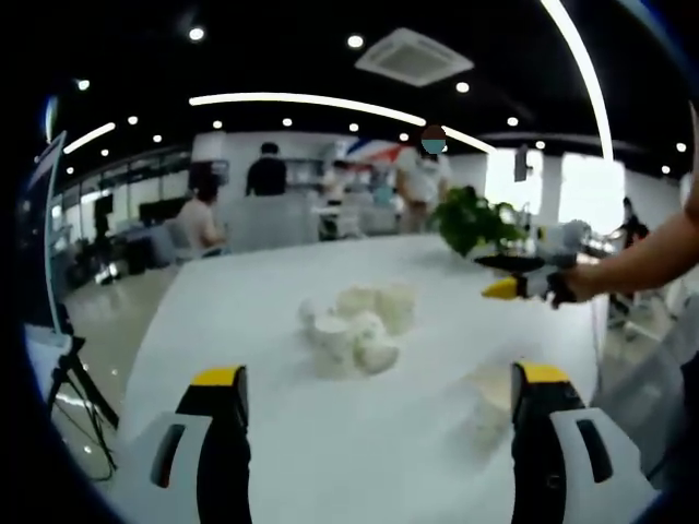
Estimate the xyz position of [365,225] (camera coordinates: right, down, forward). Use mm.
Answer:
(-101, -544, 2917)

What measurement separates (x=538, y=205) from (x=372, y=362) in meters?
5.77

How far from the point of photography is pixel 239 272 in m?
0.73

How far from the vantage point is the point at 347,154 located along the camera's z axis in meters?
5.04

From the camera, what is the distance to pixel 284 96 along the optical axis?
2.59 m

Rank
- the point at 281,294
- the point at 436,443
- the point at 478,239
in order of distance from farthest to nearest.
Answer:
the point at 478,239, the point at 281,294, the point at 436,443

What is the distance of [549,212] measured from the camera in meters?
4.11

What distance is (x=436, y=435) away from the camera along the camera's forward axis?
22.7cm

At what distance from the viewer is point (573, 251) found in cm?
25.5

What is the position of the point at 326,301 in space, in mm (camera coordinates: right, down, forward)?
(-117, 83, 567)

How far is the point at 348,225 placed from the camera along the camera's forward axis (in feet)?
9.07

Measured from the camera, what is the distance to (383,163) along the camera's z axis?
5.41 metres

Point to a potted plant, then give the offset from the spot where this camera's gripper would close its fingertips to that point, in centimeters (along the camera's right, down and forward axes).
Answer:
[475, 218], offset (35.3, -22.1, 61.0)

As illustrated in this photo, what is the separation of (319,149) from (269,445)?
545.3cm

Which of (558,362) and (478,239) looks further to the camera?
(478,239)

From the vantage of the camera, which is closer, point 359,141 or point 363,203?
point 363,203

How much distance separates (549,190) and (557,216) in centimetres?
62.8

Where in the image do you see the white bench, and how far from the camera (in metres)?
(328, 459), 0.193 metres

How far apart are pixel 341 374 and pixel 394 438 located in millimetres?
135
